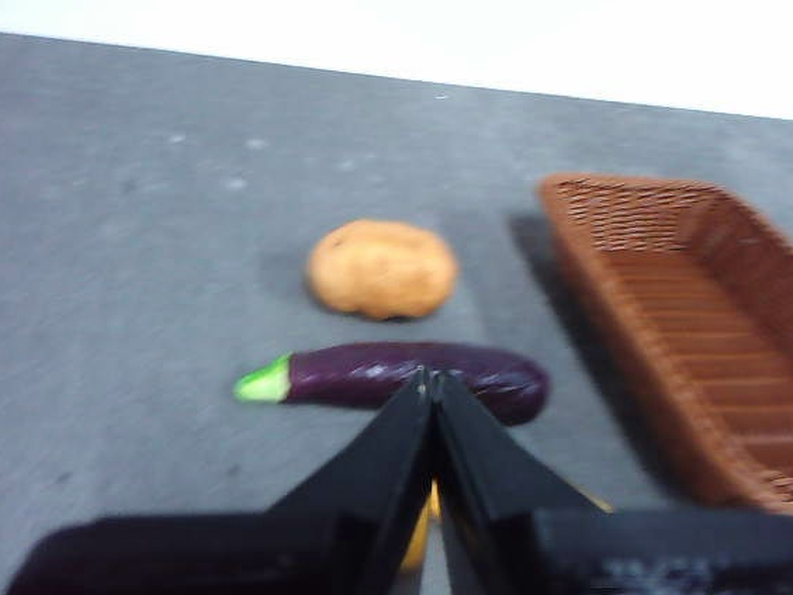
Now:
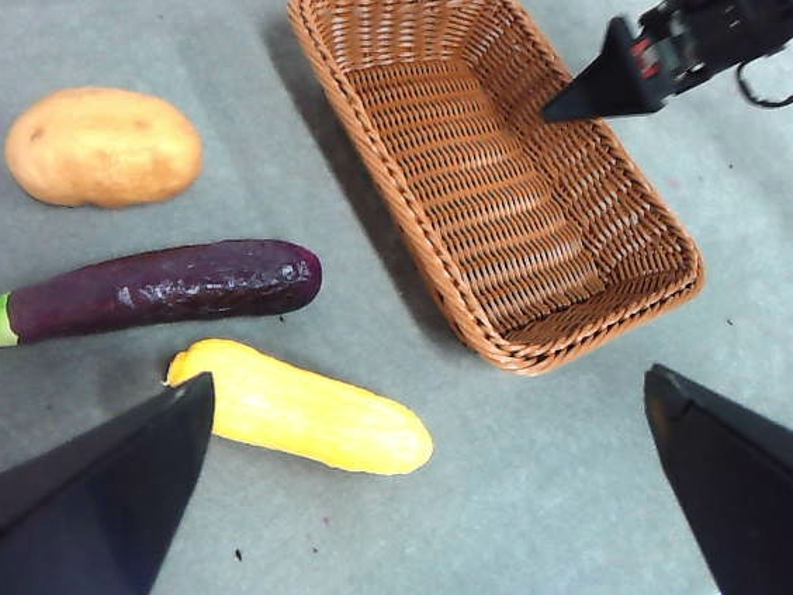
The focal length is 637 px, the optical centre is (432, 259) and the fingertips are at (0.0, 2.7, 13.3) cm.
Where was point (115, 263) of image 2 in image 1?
[374, 345]
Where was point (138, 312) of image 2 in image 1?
[386, 386]
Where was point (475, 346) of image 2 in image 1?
[720, 470]
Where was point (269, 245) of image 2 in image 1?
[502, 355]
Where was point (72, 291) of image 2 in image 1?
[336, 359]
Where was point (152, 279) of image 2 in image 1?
[403, 359]
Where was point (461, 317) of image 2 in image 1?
[706, 439]
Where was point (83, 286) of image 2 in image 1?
[346, 356]
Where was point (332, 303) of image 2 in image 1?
[554, 431]
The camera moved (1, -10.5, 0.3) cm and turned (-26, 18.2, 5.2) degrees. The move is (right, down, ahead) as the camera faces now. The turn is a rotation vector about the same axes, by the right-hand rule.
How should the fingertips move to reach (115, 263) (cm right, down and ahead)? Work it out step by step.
In image 1: (374, 345)
Lens distortion: small
Corrected for the turn = (374, 345) rotated by (26, -18.2, -5.2) degrees = (140, 57)
Shift in y = 57 − 263 = -206 px
Pixels from centre = 57 − 259 = -202 px
Depth = (focal length × move down − pixels from centre × move ahead) ÷ shift = (637 × (-10.5) − (-202) × 0.3) ÷ (-206) = (-6688.5 − (-60.6)) ÷ (-206) = -6627.9 ÷ (-206) = 32.2 cm
Right of the camera = (x − centre x) × depth ÷ focal length = (115 − 432) × 32.2 ÷ 637 = -16.0 cm
Down from the camera = (y − centre y) × depth ÷ focal length = (263 − 259) × 32.2 ÷ 637 = 0.2 cm
From the fingertips = (right, down, depth) − fingertips = (-16.0, 0.2, 32.2) − (0.0, 2.7, 13.3) = (-16.0, -2.5, 18.9) cm
Between the fingers? no
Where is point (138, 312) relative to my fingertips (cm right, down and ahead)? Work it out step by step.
In image 1: (386, 386)
Lens distortion: small
Corrected for the turn = (386, 386) rotated by (26, -18.2, -5.2) degrees = (164, 102)
Shift in y = 102 − 312 = -210 px
Pixels from centre = 102 − 259 = -157 px
Depth = (focal length × move down − pixels from centre × move ahead) ÷ shift = (637 × (-10.5) − (-157) × 0.3) ÷ (-210) = (-6688.5 − (-47.1)) ÷ (-210) = -6641.4 ÷ (-210) = 31.6 cm
Right of the camera = (x − centre x) × depth ÷ focal length = (138 − 432) × 31.6 ÷ 637 = -14.6 cm
Down from the camera = (y − centre y) × depth ÷ focal length = (312 − 259) × 31.6 ÷ 637 = 2.6 cm
From the fingertips = (right, down, depth) − fingertips = (-14.6, 2.6, 31.6) − (0.0, 2.7, 13.3) = (-14.6, -0.1, 18.3) cm
Between the fingers? no
